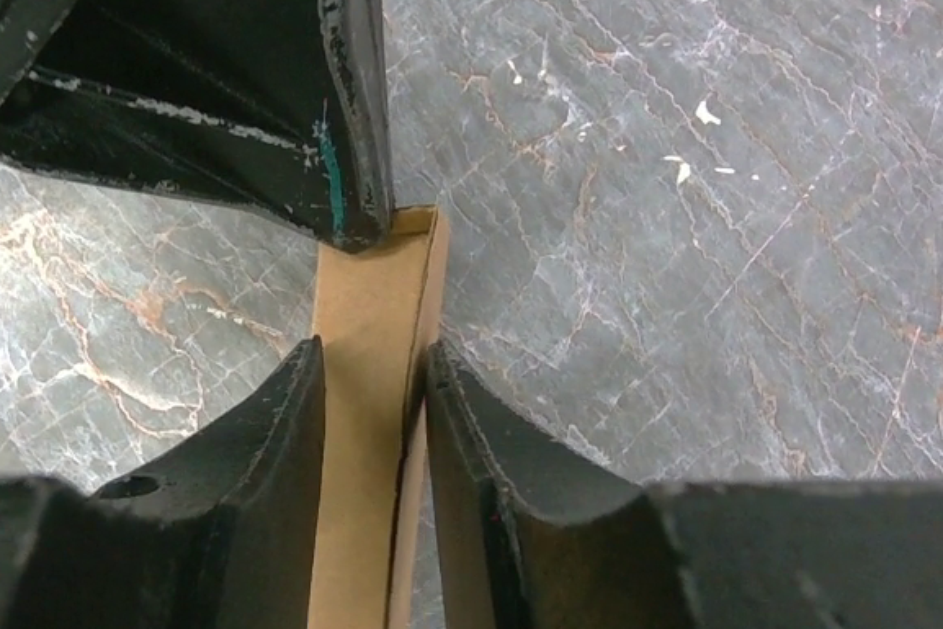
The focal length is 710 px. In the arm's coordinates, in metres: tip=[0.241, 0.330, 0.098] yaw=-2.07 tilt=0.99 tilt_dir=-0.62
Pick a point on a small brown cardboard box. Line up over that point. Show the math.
Small brown cardboard box: pixel (376, 314)
Spot straight below the gripper: (371, 354)
Gap right in the image ≈ 0.001 m
Gap up in the image ≈ 0.009 m
Image right, in the arm's axes = (cos(yaw), sin(yaw)) = (cos(-2.07), sin(-2.07)) = (-0.479, -0.878)
Image up, in the arm's axes = (-sin(yaw), cos(yaw)) = (0.878, -0.479)
Move = gap right × image right + gap up × image up = 0.001 × (-0.479, -0.878) + 0.009 × (0.878, -0.479) = (0.007, -0.005) m
Target = tip + move = (0.241, 0.330) + (0.007, -0.005) = (0.248, 0.325) m
Length of the move = √(0.007² + (-0.005)²) = 0.009 m
Lined up already (within 0.02 m)? 0.009 < 0.02, so yes
